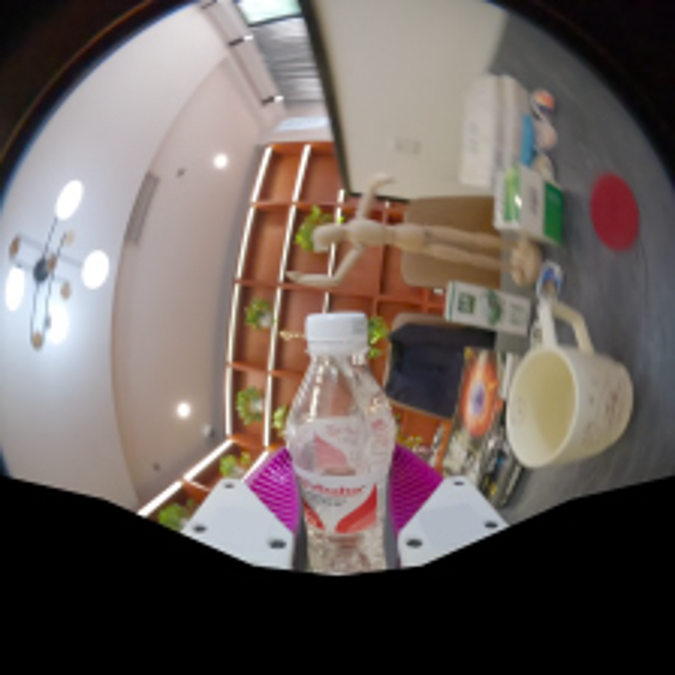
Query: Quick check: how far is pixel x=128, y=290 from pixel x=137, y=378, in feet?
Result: ~2.0 feet
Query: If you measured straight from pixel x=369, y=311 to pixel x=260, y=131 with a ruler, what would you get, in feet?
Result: ~7.9 feet
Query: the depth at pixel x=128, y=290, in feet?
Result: ~4.1 feet
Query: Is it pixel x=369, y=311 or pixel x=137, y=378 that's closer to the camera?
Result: pixel x=137, y=378
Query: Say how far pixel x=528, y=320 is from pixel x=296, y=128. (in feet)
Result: ~3.1 feet
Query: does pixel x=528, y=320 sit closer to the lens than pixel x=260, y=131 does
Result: yes
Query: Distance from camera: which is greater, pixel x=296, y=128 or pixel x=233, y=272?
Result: pixel x=233, y=272
